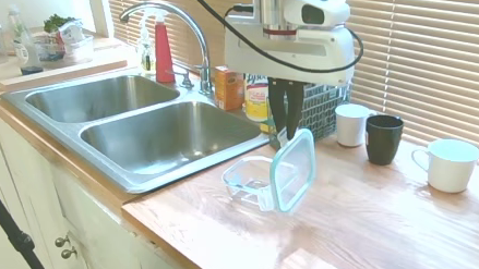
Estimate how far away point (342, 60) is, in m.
0.553
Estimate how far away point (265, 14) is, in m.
0.555
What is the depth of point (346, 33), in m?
0.559
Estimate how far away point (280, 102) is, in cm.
64.2
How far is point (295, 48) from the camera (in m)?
0.586
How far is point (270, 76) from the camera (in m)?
0.632
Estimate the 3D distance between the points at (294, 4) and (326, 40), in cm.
6.1
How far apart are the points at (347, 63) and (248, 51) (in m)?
0.154
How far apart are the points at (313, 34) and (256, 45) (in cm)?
10.2
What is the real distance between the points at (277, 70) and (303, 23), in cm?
8.8
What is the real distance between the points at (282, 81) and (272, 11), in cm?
10.7
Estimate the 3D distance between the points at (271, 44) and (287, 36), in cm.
3.8
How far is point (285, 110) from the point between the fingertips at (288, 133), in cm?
3.9
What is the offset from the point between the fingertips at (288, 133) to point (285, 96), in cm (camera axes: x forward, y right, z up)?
-4.1, -0.4, 5.1
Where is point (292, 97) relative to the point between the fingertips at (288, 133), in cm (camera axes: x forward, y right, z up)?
-4.7, 0.7, 4.8
